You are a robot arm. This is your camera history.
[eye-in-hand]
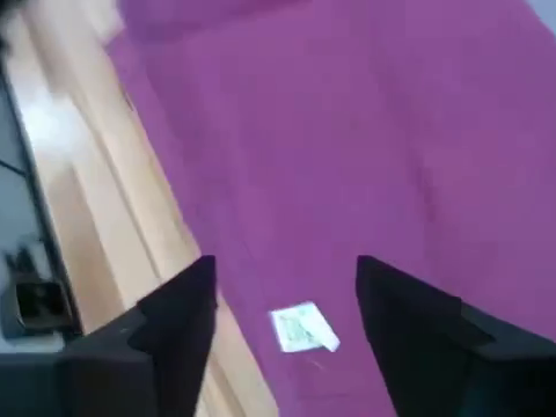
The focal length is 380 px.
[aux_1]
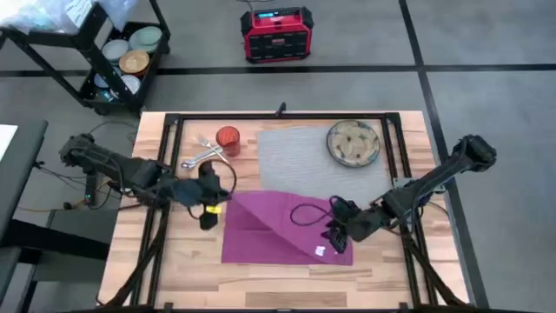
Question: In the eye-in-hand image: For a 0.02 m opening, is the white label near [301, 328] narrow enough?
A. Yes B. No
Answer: B

